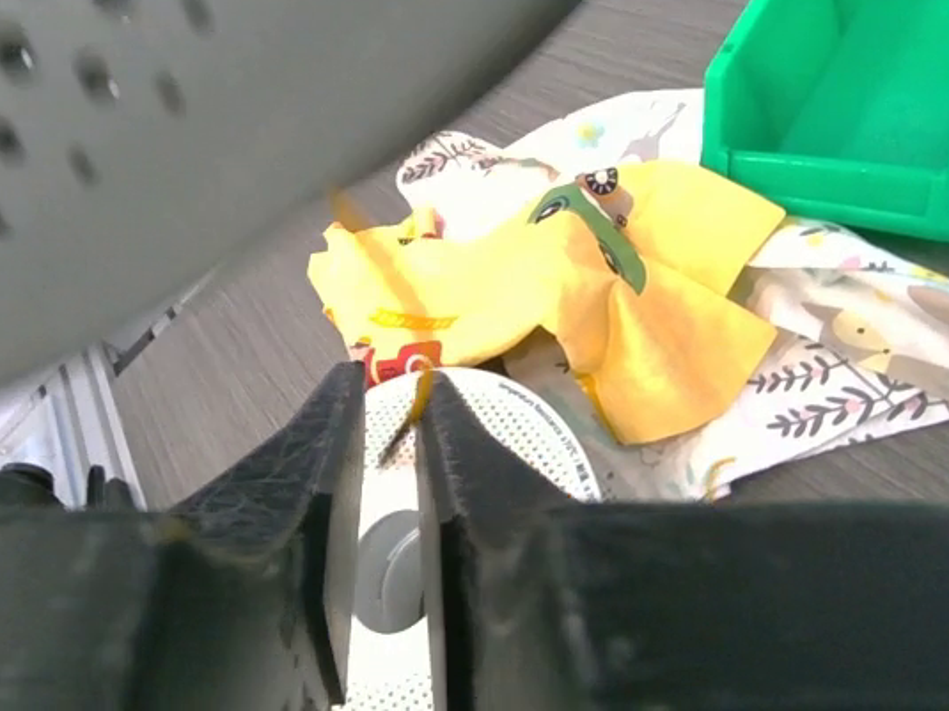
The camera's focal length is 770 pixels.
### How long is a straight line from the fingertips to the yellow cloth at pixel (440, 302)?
Something like 12.1 in.

